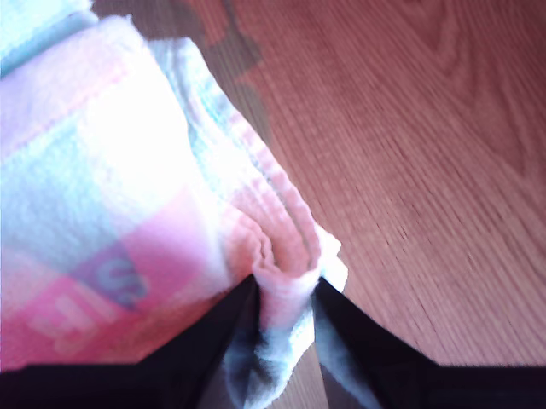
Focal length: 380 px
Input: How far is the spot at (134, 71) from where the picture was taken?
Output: Maybe 10.5 centimetres.
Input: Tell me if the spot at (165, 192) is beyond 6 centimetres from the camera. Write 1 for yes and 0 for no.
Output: 1
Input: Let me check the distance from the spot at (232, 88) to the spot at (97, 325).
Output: ~10.9 centimetres
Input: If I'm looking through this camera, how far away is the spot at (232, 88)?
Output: Approximately 17.0 centimetres.
